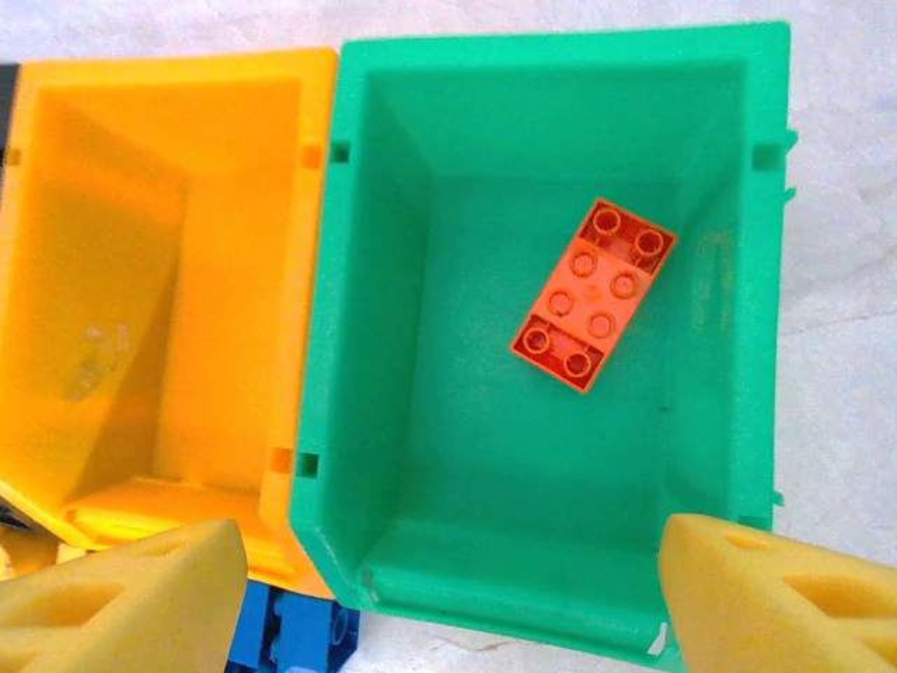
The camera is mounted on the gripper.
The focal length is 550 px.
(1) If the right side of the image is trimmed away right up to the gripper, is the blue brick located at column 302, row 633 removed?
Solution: no
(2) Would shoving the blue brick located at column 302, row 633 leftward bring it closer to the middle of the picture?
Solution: no
